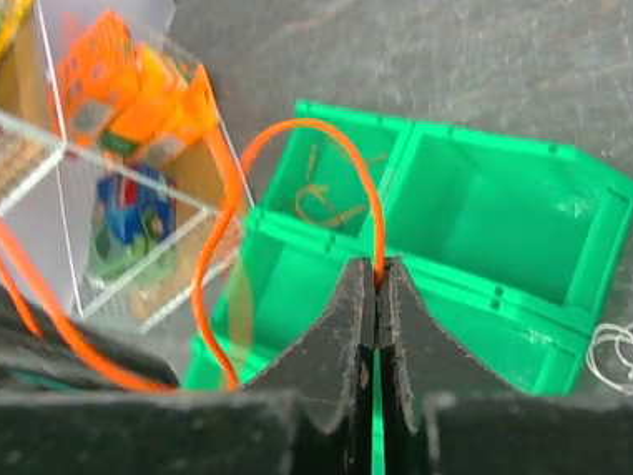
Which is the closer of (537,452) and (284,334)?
(537,452)

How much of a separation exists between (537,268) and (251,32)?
506 millimetres

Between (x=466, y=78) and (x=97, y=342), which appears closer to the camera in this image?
(x=97, y=342)

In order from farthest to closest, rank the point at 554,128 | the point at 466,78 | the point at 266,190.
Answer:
the point at 266,190 > the point at 466,78 > the point at 554,128

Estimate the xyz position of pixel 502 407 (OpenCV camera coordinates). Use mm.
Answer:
(10, 9, 34)

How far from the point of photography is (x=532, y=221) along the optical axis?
531 millimetres

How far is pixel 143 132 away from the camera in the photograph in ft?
2.582

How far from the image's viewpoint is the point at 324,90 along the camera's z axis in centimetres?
72.6

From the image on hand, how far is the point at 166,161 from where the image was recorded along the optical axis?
2.699 ft

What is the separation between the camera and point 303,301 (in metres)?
0.651

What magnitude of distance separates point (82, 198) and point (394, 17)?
16.68 inches

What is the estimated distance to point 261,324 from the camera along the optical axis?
67.3 centimetres

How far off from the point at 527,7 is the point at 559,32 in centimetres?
4.8

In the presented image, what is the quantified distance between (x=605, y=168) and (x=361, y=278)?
38.2cm

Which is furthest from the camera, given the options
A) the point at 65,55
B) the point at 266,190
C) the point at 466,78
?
the point at 65,55

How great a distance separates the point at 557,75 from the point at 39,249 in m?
0.695

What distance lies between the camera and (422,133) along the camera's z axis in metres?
0.528

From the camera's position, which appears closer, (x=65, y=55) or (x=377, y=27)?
(x=377, y=27)

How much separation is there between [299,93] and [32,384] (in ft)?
1.970

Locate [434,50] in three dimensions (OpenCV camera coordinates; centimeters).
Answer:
(12.2, -19.3, 65.1)

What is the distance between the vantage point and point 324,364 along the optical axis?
91 mm

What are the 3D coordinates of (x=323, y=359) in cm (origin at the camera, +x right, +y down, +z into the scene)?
(0.1, 1.7, 9.2)

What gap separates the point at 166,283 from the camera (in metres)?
0.757
